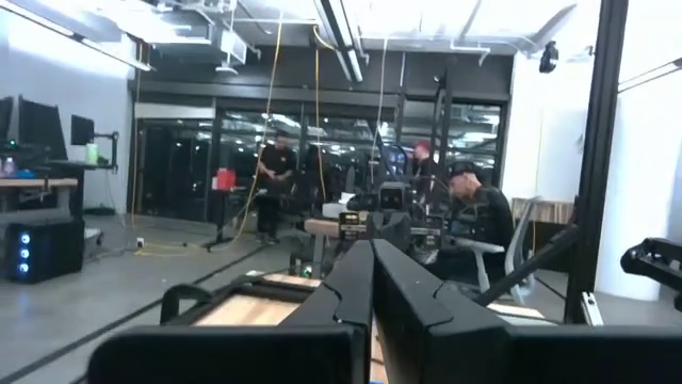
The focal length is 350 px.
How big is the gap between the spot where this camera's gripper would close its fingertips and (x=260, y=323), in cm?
61.4

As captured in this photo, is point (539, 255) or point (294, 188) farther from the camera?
point (294, 188)

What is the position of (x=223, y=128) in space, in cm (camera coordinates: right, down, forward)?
(-183.5, -102.1, 527.3)

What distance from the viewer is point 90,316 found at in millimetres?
2432

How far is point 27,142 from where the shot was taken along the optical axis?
331.5 cm

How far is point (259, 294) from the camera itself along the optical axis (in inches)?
31.07

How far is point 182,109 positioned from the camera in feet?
17.500

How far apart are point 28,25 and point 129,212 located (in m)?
2.658

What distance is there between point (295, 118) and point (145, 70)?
2534 millimetres

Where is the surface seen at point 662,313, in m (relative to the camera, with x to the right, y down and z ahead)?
(3.233, 1.192, 3.459)

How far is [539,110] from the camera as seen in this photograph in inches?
158.76

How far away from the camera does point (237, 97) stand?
5.257 metres

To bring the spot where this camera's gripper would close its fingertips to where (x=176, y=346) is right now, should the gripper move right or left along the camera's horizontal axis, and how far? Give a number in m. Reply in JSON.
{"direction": "left", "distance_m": 0.027}

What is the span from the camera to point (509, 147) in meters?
4.253

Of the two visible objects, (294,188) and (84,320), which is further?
(294,188)

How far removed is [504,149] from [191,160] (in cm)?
450.5

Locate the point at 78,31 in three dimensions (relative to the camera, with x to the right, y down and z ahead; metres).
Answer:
(-3.255, -2.012, 4.194)

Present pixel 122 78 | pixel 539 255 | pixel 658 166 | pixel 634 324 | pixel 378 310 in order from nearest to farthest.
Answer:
pixel 378 310 → pixel 539 255 → pixel 634 324 → pixel 658 166 → pixel 122 78

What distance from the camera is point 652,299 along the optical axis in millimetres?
3810

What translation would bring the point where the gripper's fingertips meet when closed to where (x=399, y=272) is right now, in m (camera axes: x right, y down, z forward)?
(0.003, -0.001, -0.028)

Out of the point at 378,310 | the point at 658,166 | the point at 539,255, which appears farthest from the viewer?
the point at 658,166

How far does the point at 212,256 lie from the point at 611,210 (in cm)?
470.0

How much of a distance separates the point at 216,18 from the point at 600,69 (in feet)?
15.874

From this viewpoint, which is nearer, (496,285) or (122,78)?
(496,285)

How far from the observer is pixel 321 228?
199.9 cm

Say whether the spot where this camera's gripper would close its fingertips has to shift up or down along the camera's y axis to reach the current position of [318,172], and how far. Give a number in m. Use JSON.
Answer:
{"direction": "up", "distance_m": 0.335}

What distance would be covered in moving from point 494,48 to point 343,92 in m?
2.066
